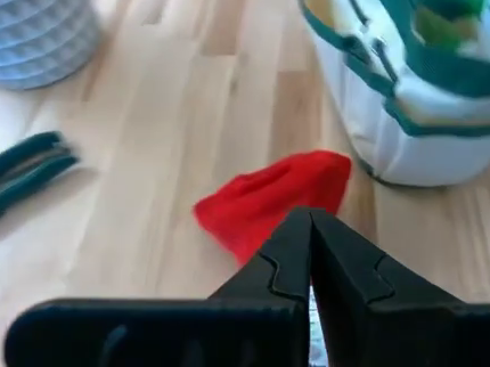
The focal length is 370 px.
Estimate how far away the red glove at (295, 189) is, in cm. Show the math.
Actual size ~ 10.6 cm
Opposite edges: (214, 235), (349, 160)
Apparent size = sqrt((349 - 214)**2 + (235 - 160)**2) = 154 px
Depth = focal length * actual size / apparent size = 370 * 10.6 / 154 = 25.5 cm
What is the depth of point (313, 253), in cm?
8.9
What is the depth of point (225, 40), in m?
0.390
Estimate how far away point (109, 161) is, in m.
0.322
